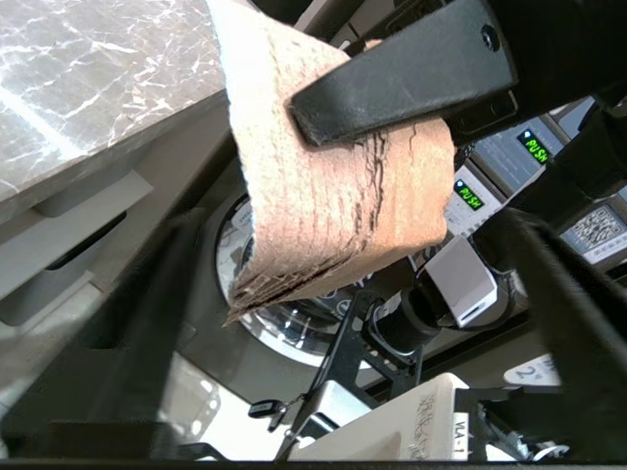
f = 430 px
Out of point (186, 201) and the wad near (345, 195), closest to the camera is the wad near (345, 195).
Of point (620, 219) and point (373, 57), the shallower in depth is point (373, 57).
From the viewpoint of this photo, point (318, 68) is 3.6 inches away.
